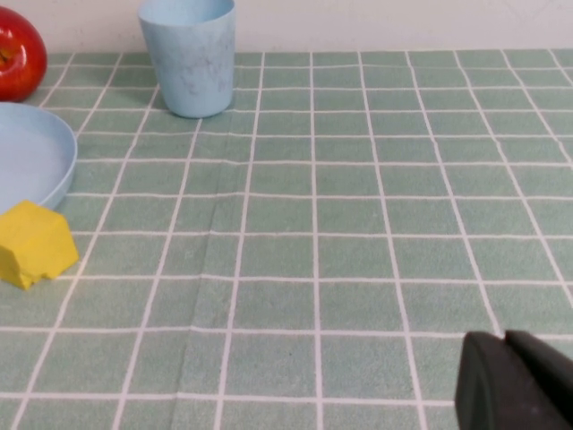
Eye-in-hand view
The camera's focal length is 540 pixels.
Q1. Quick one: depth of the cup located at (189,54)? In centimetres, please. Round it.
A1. 43

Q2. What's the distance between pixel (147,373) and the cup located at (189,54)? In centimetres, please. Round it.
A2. 26

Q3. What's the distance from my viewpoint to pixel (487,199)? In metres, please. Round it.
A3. 0.38

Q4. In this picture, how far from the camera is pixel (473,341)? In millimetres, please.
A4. 107

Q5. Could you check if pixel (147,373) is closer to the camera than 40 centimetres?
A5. Yes

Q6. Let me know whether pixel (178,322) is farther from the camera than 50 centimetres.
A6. No

